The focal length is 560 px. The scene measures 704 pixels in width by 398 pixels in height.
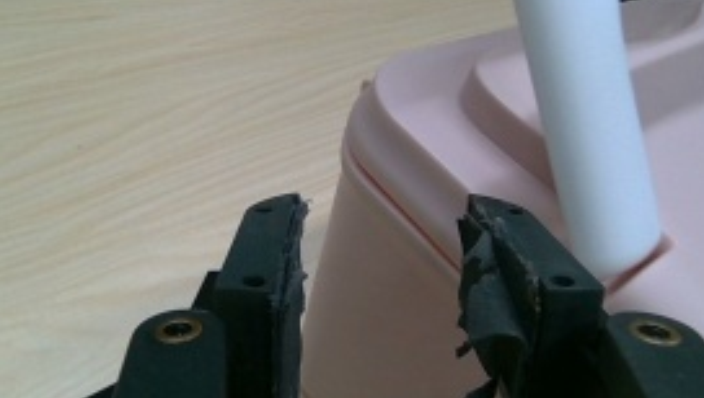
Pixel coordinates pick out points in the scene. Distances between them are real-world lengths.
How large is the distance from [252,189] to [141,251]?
0.07m

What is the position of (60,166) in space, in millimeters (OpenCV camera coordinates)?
(-155, -17, 295)

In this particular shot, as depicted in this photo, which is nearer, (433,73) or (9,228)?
(433,73)

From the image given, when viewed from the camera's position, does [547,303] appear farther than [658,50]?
No

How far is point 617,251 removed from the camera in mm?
103

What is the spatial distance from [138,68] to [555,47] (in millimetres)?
332

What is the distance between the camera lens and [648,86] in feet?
0.51

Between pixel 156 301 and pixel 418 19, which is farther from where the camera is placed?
pixel 418 19

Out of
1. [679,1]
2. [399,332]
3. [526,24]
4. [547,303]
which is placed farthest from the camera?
[679,1]

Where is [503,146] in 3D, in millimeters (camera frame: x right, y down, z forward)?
(35, -12, 132)

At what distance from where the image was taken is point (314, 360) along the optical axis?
0.21m

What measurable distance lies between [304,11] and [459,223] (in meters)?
0.42

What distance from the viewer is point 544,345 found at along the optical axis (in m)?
0.08

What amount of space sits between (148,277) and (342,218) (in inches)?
5.34

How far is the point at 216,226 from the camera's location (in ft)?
0.95

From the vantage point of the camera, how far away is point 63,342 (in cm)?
22.6

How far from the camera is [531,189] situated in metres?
0.12

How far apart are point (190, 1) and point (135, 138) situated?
6.96 inches

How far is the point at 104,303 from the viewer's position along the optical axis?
0.24 metres

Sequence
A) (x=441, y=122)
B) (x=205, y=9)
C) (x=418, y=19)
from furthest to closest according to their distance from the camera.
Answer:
(x=418, y=19), (x=205, y=9), (x=441, y=122)

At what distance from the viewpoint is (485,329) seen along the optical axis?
0.08m

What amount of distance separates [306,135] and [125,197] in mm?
120

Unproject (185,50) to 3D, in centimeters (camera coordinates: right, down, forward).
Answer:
(-11.9, -10.6, 39.9)
